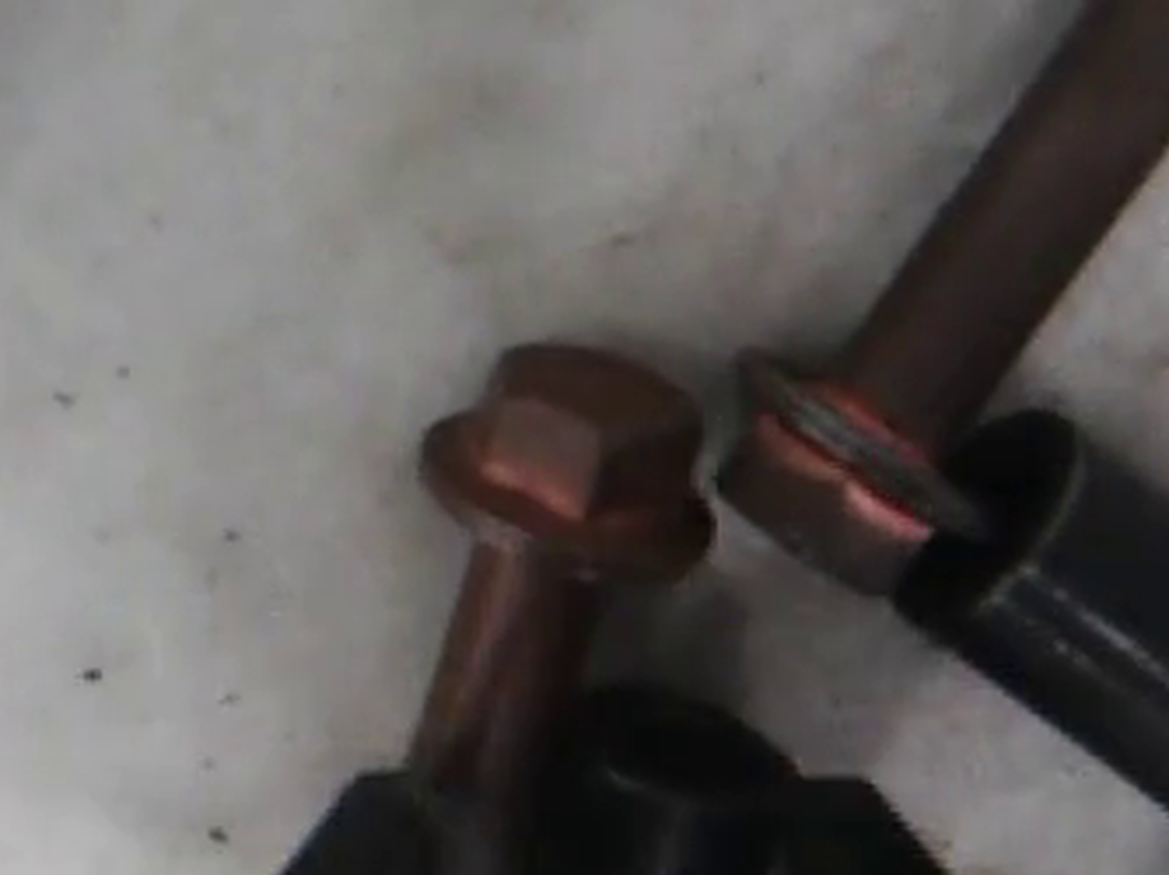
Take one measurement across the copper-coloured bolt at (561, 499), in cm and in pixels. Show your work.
Physical span ≈ 2.9 cm
Opposite edges: (424, 703), (647, 372)
Apparent span = √((647 − 424)² + (703 − 372)²) = 399 px
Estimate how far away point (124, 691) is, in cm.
12.8
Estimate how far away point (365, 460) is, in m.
0.124
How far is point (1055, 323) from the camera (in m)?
0.125
